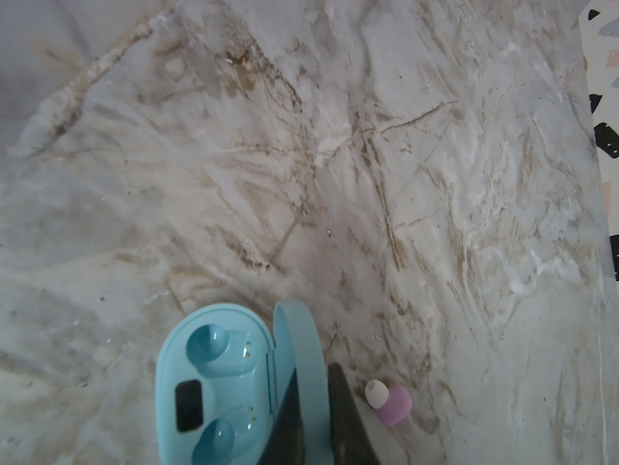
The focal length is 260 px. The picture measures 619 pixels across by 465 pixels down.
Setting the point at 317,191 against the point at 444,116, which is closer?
the point at 317,191

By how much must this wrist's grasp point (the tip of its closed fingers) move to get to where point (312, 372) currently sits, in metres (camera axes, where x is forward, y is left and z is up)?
(-0.020, 0.001, 0.012)

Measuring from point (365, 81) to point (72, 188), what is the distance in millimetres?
156

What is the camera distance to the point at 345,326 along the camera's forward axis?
0.465 feet

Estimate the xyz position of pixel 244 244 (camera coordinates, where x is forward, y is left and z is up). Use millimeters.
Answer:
(122, 30, -5)

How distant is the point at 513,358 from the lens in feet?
0.68

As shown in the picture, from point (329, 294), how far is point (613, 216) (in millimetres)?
445

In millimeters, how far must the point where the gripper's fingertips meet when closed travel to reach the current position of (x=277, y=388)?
16

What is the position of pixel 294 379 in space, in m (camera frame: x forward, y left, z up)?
(0.084, 0.005, -0.044)

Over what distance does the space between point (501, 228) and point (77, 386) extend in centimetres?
27.7

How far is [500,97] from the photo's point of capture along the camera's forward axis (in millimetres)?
231

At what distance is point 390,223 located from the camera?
0.530 ft

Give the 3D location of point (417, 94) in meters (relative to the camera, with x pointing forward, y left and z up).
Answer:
(0.182, -0.077, 0.092)

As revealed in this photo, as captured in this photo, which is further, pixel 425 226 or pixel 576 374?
pixel 576 374

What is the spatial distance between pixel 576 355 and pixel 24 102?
0.44 metres

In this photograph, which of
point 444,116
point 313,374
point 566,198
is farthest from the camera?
point 566,198

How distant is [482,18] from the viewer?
0.747 ft

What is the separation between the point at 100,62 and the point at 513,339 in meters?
0.31

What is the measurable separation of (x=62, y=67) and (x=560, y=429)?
0.42m

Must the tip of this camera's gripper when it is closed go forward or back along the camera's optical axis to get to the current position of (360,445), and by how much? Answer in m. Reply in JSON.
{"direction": "back", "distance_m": 0.035}

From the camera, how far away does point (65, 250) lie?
95 mm

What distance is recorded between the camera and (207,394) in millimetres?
90

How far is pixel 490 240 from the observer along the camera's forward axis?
0.679 feet

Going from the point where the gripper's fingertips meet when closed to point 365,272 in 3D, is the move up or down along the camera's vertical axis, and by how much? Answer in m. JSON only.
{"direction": "up", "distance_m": 0.028}

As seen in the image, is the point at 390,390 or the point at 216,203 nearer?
the point at 216,203

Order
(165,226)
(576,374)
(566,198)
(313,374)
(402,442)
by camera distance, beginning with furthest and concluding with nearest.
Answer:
1. (566,198)
2. (576,374)
3. (402,442)
4. (165,226)
5. (313,374)

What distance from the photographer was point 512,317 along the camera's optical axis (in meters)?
0.21
